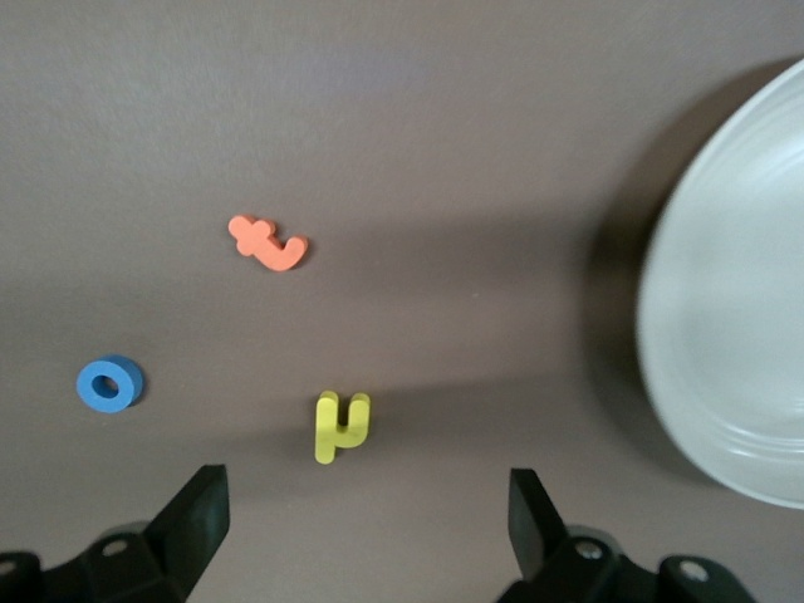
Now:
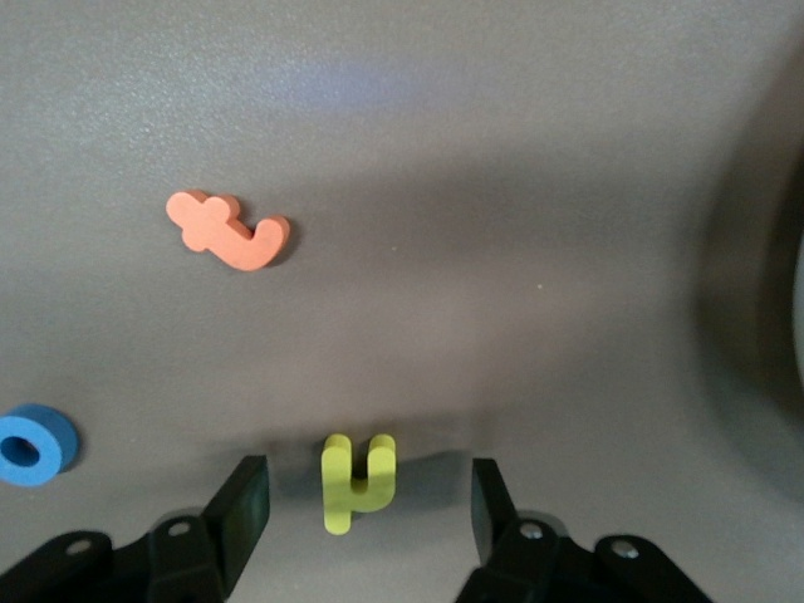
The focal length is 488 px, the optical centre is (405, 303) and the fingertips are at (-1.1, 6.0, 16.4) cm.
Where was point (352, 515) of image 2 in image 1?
[335, 450]
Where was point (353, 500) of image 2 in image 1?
[337, 438]
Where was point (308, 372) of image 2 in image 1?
[312, 344]
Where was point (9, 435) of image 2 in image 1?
[99, 374]
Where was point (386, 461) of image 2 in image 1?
[362, 412]
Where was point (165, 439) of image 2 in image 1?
[206, 386]
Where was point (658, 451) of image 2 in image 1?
[555, 419]
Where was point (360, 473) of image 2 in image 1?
[343, 420]
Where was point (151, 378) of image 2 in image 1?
[201, 342]
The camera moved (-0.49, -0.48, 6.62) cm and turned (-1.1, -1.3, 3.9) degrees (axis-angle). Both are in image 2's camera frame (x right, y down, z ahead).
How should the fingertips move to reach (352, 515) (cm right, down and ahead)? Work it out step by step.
In image 1: (335, 450)
Lens distortion: small
Corrected for the turn = (335, 450) rotated by (1.1, 1.3, -3.9) degrees = (356, 443)
Disparity in y = 443 - 515 = -72 px
Pixels from centre = 443 - 303 = 140 px
Depth = (focal length × move down - pixels from centre × move ahead) / disparity = (488 × (-0.48) - 140 × 6.62) / (-72) = (-234.24 - 926.8) / (-72) = -1161.04 / (-72) = 16.1 cm
Right of the camera = (x - centre x) × depth / focal length = (352 - 405) × 16.1 / 488 = -1.7 cm
Down from the camera = (y - centre y) × depth / focal length = (515 - 303) × 16.1 / 488 = 7.0 cm
Offset = (right, down, depth) - fingertips = (-1.7, 7.0, 16.1) - (-1.1, 6.0, 16.4) = (-0.6, 1.0, -0.3) cm
Would closing now pinch that exact spot? maybe
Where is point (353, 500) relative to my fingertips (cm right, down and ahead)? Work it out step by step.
In image 1: (337, 438)
Lens distortion: small
Corrected for the turn = (337, 438) rotated by (1.1, 1.3, -3.9) degrees = (358, 432)
Disparity in y = 432 - 500 = -68 px
Pixels from centre = 432 - 303 = 129 px
Depth = (focal length × move down - pixels from centre × move ahead) / disparity = (488 × (-0.48) - 129 × 6.62) / (-68) = (-234.24 - 853.98) / (-68) = -1088.22 / (-68) = 16.0 cm
Right of the camera = (x - centre x) × depth / focal length = (353 - 405) × 16.0 / 488 = -1.7 cm
Down from the camera = (y - centre y) × depth / focal length = (500 - 303) × 16.0 / 488 = 6.5 cm
Offset = (right, down, depth) - fingertips = (-1.7, 6.5, 16.0) - (-1.1, 6.0, 16.4) = (-0.6, 0.5, -0.4) cm
Would closing now pinch that exact spot? yes
